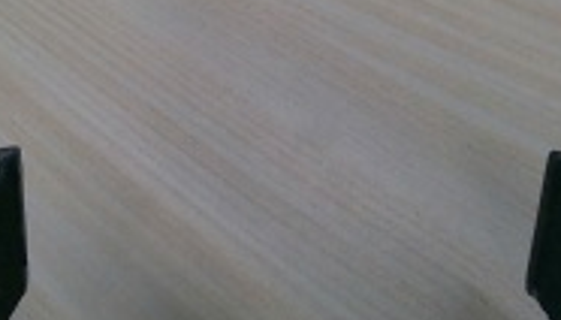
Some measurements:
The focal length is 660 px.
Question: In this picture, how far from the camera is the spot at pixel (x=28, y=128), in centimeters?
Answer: approx. 14.0 centimeters

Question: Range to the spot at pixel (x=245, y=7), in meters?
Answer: approx. 0.155 meters

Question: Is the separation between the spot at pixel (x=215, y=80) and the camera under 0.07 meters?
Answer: no

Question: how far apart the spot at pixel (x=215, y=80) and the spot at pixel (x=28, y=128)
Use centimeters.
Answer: approx. 4.3 centimeters

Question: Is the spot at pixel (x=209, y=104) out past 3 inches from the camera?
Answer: yes

